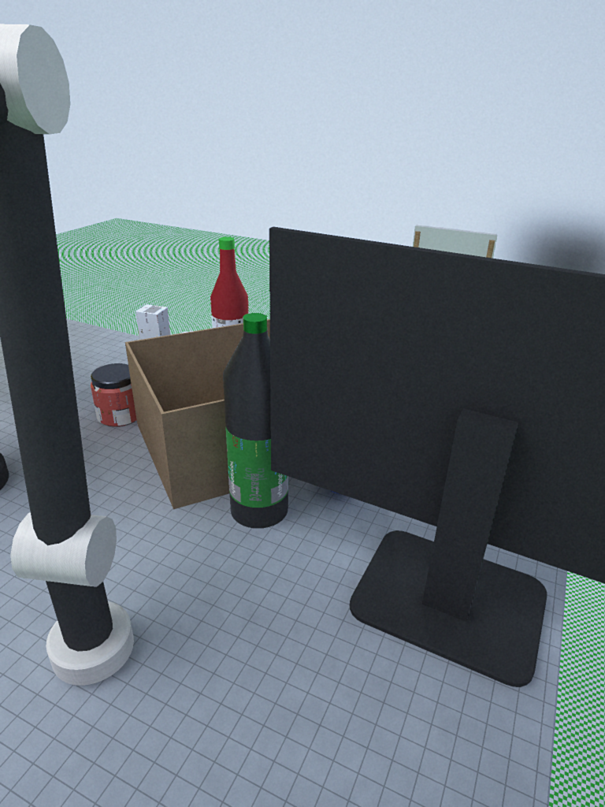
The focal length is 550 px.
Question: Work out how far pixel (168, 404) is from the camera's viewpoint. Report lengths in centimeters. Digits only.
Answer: 104.5

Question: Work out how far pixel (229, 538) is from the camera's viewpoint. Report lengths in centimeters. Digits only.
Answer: 79.0

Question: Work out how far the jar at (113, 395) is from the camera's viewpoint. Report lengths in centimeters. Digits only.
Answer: 99.4

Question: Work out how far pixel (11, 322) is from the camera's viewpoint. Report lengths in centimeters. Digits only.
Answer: 43.8

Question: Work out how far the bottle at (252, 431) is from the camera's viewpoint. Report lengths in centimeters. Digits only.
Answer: 72.3

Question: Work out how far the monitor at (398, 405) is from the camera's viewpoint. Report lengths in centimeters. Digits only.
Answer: 60.5

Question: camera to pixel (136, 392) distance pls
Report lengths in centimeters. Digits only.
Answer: 95.2

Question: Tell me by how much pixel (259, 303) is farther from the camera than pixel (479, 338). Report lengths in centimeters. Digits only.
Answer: 372.7

